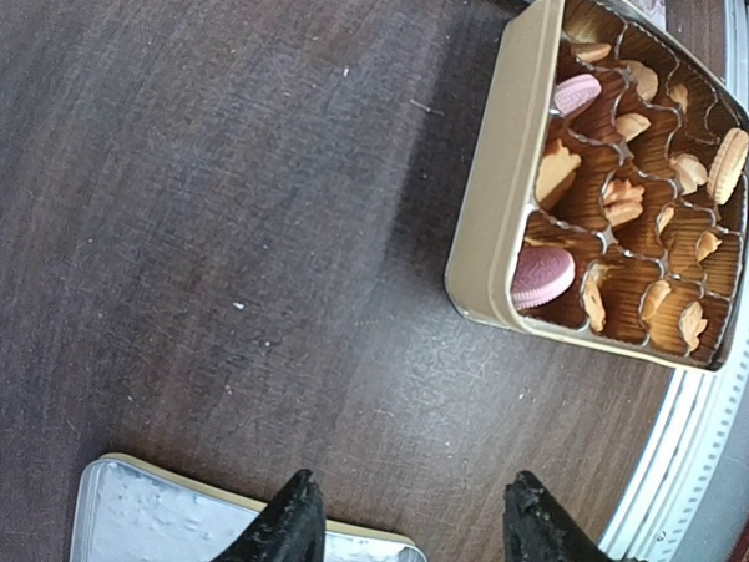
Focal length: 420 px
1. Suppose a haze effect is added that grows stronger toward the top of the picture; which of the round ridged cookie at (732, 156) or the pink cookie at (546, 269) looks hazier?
the round ridged cookie
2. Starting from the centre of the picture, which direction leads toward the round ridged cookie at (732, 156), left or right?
right
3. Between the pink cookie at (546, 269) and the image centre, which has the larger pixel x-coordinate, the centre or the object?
the object
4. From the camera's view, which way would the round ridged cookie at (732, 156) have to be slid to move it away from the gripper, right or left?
right
